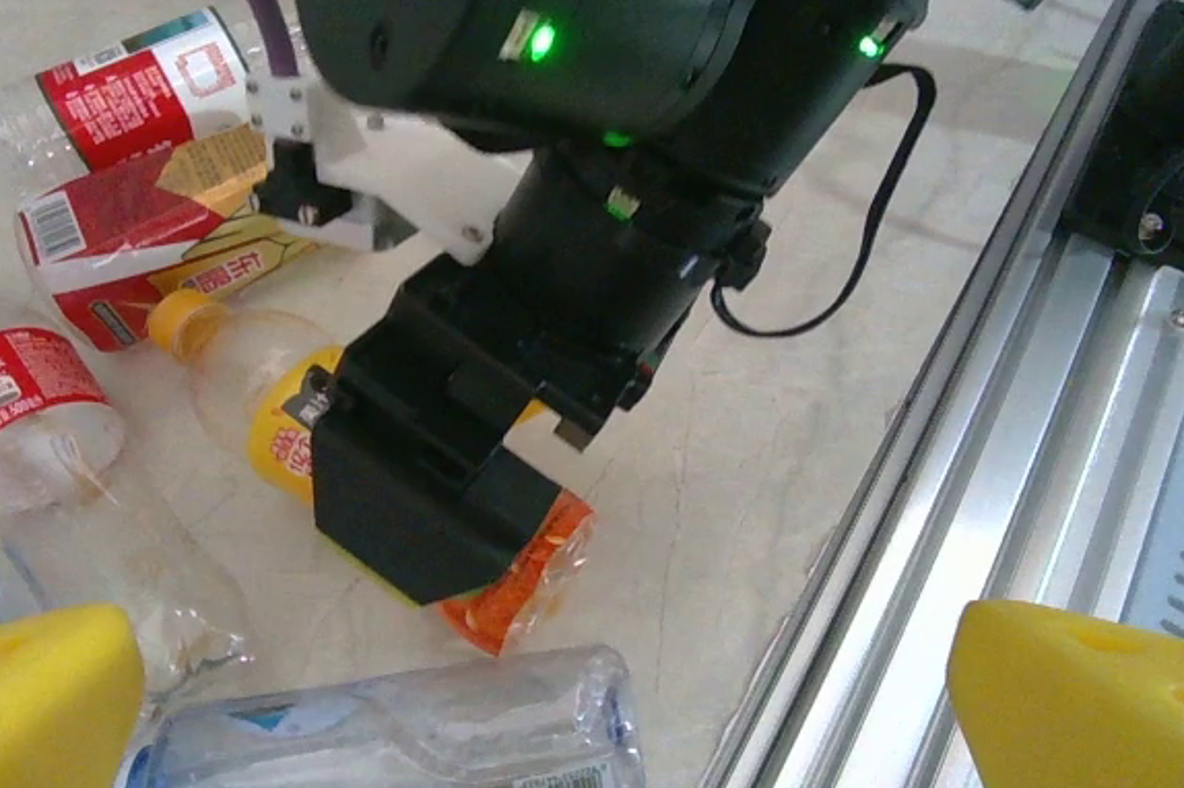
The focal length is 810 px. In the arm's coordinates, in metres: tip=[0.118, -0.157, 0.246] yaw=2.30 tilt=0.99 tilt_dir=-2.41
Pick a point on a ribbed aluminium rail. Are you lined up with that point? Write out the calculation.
Ribbed aluminium rail: pixel (1044, 461)
Where the gripper would land if lowered vertically: (543, 755)
Error right in the image ≈ 0.220 m
Error up in the image ≈ 0.114 m
Image right, in the arm's axes = (cos(yaw), sin(yaw)) = (cos(2.30), sin(2.30)) = (-0.666, 0.746)
Image up, in the arm's axes = (-sin(yaw), cos(yaw)) = (-0.746, -0.666)
Move = error right × image right + error up × image up = 0.220 × (-0.666, 0.746) + 0.114 × (-0.746, -0.666) = (-0.232, 0.088) m
Target = tip + move = (0.118, -0.157) + (-0.232, 0.088) = (-0.114, -0.069) m
Distance to move = √((-0.232)² + 0.088²) = 0.248 m
Lined up (within 0.02 m)? 0.248 ≥ 0.02, so no
